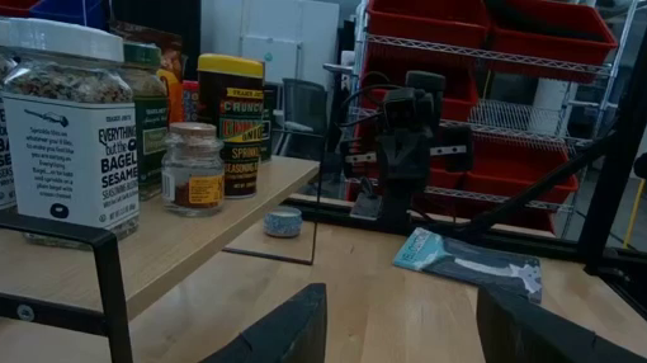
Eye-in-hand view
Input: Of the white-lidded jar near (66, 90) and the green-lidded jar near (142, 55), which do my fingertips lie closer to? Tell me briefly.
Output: My pick is the white-lidded jar.
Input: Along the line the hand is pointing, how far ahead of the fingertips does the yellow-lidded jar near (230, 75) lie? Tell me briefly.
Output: 22.5 cm more.
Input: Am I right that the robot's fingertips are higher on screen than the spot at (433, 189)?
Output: No.
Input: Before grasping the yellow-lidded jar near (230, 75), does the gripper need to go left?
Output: Yes
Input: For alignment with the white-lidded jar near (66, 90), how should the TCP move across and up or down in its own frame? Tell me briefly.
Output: The gripper should go 14.8 cm left and 5.3 cm up.
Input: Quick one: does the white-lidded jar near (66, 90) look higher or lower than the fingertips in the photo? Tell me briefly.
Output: The white-lidded jar near (66, 90) is higher in the photo.
